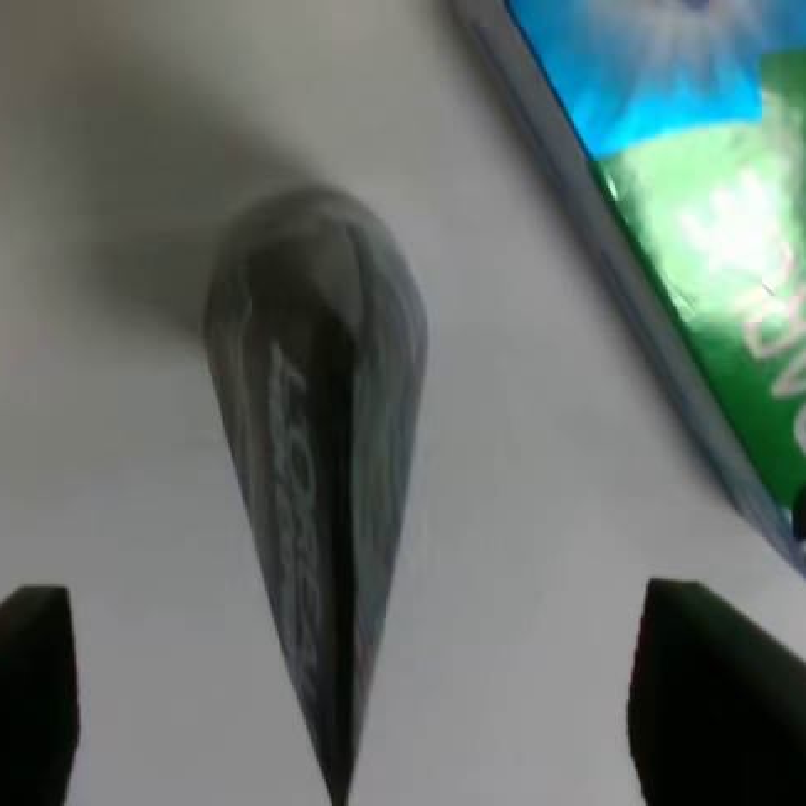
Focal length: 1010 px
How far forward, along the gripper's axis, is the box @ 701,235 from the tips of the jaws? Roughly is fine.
approx. 0.10 metres
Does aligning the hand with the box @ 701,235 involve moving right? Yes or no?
yes
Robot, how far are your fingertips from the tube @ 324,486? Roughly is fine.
approx. 0.02 metres
